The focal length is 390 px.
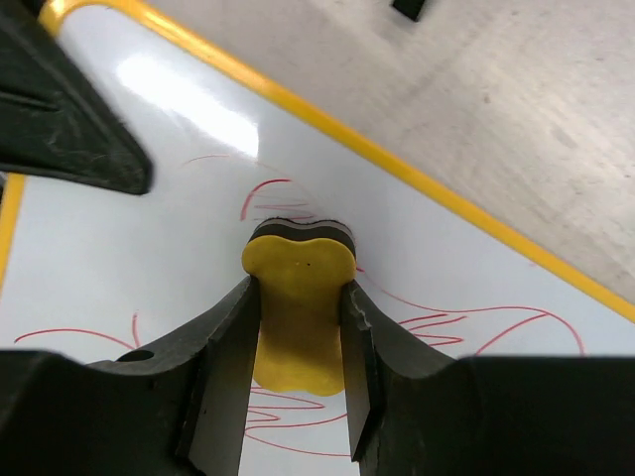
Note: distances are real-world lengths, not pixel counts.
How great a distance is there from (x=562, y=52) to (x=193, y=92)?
0.488ft

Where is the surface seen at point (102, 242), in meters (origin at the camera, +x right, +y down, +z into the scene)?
(-0.084, -0.001, 0.151)

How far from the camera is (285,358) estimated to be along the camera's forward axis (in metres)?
0.153

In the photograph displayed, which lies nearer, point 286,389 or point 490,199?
point 286,389

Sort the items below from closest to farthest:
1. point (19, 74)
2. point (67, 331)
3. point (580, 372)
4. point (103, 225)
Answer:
point (580, 372) < point (19, 74) < point (103, 225) < point (67, 331)

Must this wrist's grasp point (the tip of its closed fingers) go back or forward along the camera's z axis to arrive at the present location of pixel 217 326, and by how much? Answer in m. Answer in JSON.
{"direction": "back", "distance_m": 0.054}

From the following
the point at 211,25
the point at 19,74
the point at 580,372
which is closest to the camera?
the point at 580,372

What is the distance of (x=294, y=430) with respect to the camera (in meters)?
0.206

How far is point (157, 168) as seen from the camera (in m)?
0.139

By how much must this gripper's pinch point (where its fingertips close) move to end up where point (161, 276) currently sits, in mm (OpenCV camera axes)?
(-58, -3, 10)

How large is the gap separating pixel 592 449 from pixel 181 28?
0.246m

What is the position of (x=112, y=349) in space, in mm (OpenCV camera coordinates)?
(-95, 49, 179)

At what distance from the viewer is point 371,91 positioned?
18.9 cm

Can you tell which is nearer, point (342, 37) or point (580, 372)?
point (580, 372)

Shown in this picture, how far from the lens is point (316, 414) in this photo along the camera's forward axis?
0.201 m

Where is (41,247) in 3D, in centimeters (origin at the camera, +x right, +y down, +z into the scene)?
(-11.0, 0.1, 15.3)

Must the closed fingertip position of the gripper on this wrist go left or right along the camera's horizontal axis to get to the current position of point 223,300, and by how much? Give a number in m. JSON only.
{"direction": "left", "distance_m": 0.022}

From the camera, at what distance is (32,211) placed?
0.477 ft

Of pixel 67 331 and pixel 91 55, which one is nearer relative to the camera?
pixel 91 55

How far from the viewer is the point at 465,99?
6.94 inches

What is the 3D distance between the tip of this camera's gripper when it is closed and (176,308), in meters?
0.059

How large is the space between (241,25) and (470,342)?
0.661 ft

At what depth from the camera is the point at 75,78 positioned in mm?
119

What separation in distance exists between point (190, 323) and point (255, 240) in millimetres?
41

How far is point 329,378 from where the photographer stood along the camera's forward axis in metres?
0.156

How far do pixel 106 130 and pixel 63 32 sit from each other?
0.032 meters

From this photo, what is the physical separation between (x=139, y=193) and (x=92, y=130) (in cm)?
2.5
